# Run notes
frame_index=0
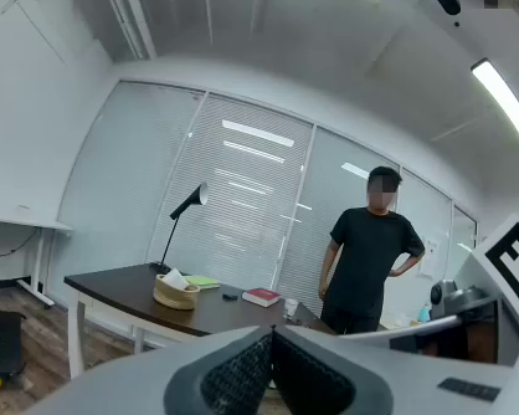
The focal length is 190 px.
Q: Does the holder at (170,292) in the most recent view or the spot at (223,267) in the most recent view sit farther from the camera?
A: spot at (223,267) in the most recent view
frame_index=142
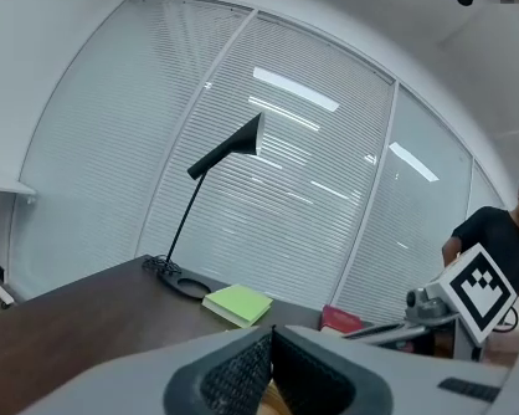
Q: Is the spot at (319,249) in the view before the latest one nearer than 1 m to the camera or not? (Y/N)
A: N
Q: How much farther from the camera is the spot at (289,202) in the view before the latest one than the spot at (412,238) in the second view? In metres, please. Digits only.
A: 0.59
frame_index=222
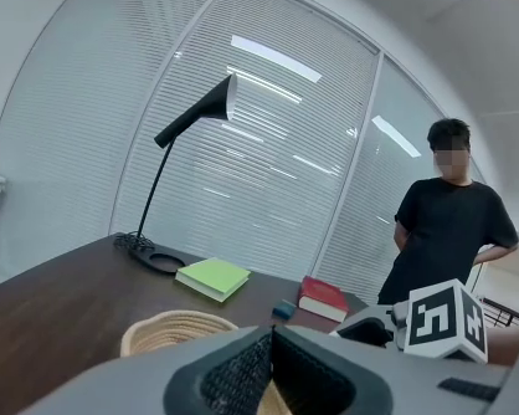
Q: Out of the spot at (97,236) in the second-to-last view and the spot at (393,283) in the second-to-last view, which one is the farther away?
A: spot at (393,283) in the second-to-last view
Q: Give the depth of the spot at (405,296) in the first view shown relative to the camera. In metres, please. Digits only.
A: 1.56
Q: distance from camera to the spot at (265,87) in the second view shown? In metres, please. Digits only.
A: 0.97
